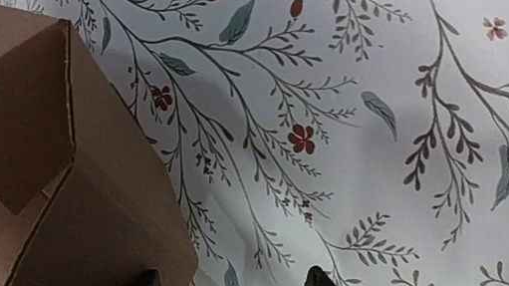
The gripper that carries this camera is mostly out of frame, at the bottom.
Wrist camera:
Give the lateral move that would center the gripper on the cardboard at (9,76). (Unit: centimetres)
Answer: Left: 5.8 centimetres
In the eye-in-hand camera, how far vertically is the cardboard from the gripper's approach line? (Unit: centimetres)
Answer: Up: 6.3 centimetres
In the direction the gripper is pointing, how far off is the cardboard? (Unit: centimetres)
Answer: 1.0 centimetres
